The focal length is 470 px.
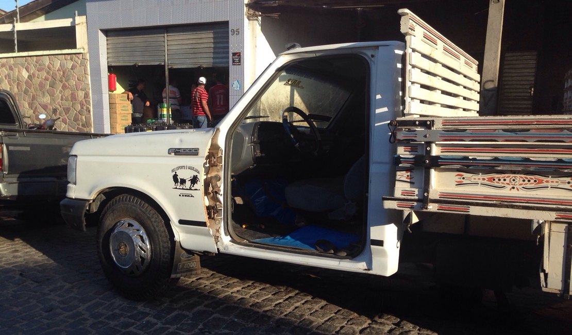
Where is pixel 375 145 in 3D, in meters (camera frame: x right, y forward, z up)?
(0.56, 2.93, 0.14)

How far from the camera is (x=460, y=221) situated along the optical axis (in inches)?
113

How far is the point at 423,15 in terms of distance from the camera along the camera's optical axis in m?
9.52

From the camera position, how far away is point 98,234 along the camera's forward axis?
3926 mm

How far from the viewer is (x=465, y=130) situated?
252 centimetres

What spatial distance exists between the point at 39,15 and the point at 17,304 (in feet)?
46.2

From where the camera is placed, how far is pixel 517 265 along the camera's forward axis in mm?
2812

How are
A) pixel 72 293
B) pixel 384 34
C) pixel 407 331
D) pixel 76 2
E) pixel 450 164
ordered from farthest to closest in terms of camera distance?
pixel 76 2 > pixel 384 34 > pixel 72 293 > pixel 407 331 > pixel 450 164

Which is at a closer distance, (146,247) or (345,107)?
(146,247)

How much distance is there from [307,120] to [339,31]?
7052 mm

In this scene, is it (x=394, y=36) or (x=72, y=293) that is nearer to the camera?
(x=72, y=293)

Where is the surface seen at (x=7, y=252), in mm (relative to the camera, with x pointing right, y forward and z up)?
(-3009, 5133, -918)

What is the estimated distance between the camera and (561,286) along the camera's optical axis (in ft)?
8.13

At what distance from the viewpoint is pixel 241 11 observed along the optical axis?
32.4 ft

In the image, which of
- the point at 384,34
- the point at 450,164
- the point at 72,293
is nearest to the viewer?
the point at 450,164

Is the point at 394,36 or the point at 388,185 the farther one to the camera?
the point at 394,36

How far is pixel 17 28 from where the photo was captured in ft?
46.1

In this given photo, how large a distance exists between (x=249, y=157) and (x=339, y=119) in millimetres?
1014

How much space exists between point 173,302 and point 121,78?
10147 mm

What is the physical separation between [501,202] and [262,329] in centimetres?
180

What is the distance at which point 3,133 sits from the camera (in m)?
5.17

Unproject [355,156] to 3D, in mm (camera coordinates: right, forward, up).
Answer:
(624, 4234, 94)

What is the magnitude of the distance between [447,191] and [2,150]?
4.74m
